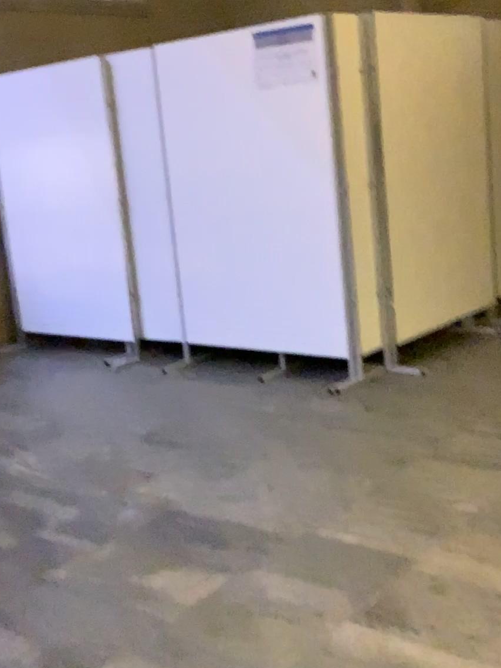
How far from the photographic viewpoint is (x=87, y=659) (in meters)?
2.66

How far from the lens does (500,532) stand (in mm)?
3198

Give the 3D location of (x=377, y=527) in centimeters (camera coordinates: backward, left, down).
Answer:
(-333, -44, 67)

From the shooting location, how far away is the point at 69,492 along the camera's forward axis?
3.96m

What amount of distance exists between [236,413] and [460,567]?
2.03 metres

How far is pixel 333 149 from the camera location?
4.78 metres

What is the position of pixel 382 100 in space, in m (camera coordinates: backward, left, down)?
(-4.86, -0.69, -1.22)

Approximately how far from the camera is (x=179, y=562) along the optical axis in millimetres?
3207

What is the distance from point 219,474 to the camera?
13.1 ft

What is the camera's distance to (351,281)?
492 centimetres

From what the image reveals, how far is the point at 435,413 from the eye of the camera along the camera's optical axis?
14.9 feet

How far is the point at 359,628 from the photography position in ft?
8.75

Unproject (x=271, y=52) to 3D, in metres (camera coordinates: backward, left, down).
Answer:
(-4.89, -0.11, -1.49)
